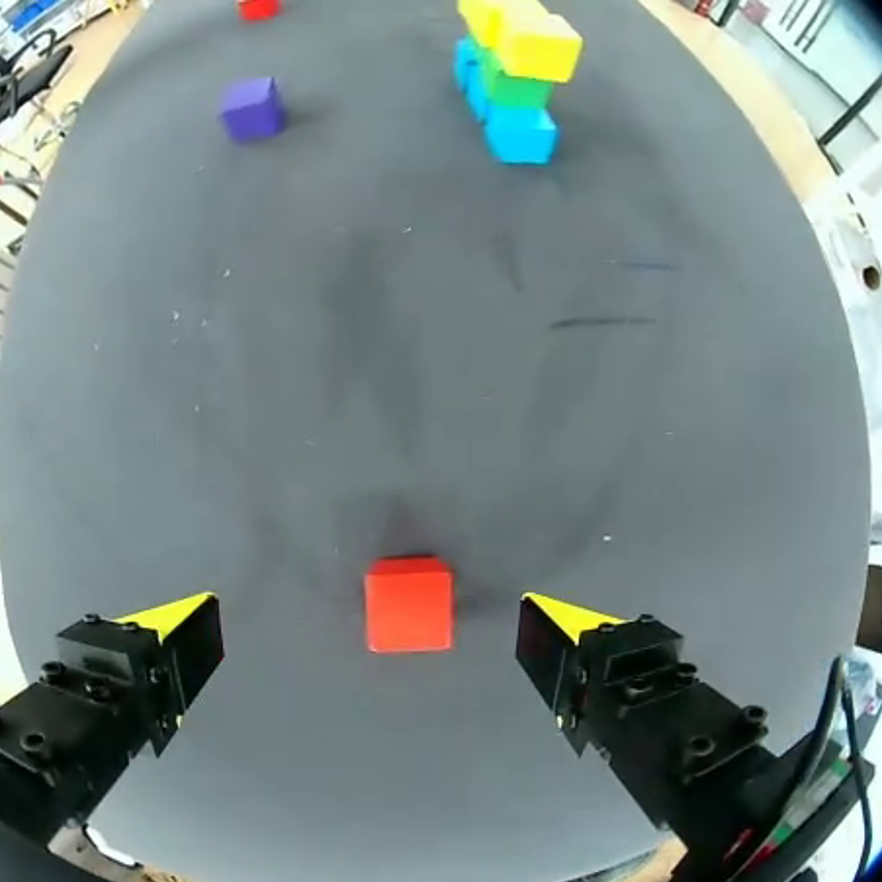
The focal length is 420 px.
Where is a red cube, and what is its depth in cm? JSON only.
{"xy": [407, 591], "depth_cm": 13.8}
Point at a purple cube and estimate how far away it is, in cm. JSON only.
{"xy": [251, 112], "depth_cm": 16.9}
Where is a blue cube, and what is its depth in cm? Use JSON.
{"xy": [521, 135], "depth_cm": 16.1}
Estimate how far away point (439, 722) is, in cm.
16.5
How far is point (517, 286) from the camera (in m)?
0.175
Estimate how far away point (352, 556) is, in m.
0.171
